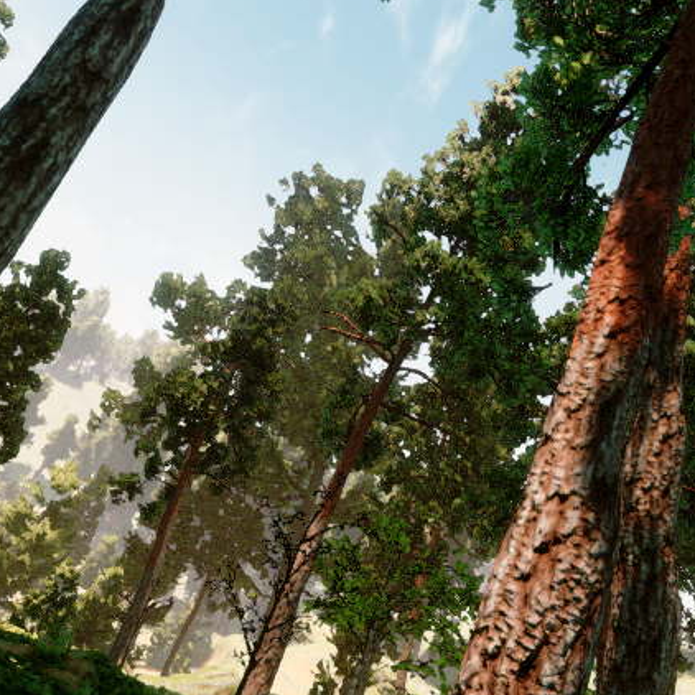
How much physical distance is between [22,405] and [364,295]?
21.6 meters

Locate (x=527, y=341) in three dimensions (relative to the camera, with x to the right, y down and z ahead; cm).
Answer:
(880, -40, 2605)

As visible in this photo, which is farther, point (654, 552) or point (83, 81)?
point (654, 552)

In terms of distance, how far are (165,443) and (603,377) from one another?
34780 mm

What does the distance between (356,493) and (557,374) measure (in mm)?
42185

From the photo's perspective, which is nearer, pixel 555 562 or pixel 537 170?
pixel 555 562

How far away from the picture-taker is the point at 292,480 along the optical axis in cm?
5547

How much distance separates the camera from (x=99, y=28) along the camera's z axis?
6476 millimetres

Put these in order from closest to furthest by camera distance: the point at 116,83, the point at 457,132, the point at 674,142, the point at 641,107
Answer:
the point at 674,142 → the point at 116,83 → the point at 641,107 → the point at 457,132

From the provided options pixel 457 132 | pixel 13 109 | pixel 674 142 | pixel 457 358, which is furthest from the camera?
pixel 457 132

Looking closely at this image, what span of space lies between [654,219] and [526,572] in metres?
2.66

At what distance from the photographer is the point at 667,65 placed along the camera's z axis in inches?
189

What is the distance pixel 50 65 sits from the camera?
6.23 meters

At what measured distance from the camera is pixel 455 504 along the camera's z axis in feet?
116

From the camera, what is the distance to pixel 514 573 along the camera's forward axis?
2854 millimetres

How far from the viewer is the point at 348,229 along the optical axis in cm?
6962

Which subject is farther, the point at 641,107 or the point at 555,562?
the point at 641,107

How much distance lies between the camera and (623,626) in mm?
9454

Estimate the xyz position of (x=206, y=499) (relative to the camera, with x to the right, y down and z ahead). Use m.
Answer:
(-15.55, 16.46, 59.32)

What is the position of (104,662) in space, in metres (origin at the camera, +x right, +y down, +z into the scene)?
(-5.62, 7.20, 12.71)

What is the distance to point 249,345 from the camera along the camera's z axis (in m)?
34.0

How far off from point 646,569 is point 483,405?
102 ft

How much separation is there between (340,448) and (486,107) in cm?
2168
